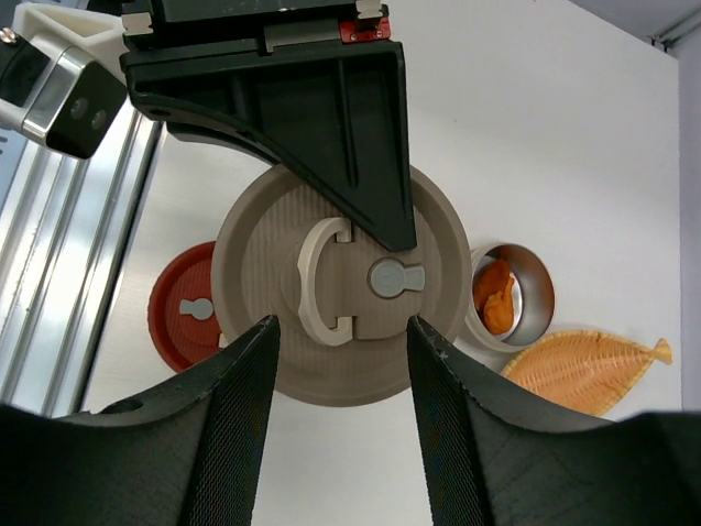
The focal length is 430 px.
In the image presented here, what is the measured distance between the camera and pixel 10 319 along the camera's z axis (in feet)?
1.080

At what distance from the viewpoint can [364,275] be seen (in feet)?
0.623

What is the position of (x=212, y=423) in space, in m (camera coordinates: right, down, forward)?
(-0.024, 0.028, 0.074)

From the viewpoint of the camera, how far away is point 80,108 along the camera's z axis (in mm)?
178

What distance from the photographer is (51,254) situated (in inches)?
13.67

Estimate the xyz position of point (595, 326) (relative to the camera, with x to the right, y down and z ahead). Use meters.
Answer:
(0.311, 0.080, 0.541)

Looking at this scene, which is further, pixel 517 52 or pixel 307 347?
pixel 517 52

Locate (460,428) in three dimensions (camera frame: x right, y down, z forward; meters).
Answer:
(0.020, 0.031, 0.079)

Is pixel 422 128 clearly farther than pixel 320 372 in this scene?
Yes

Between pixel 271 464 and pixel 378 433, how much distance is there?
0.106m

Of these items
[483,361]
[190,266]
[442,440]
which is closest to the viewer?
[442,440]

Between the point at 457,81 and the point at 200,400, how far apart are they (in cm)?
54.2

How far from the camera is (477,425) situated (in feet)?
0.232

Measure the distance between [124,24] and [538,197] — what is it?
1.672 feet

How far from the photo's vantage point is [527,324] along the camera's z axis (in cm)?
48.0

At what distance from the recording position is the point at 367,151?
0.174 metres

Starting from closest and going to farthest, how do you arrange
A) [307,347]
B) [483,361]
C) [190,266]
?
[307,347], [190,266], [483,361]

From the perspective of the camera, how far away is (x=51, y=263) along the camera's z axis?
0.346 meters

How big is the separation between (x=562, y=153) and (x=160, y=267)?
1.692 feet

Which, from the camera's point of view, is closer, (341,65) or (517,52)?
(341,65)

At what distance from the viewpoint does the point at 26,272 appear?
33.9 cm

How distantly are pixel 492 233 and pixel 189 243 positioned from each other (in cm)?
33.6

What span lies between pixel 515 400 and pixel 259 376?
0.062m
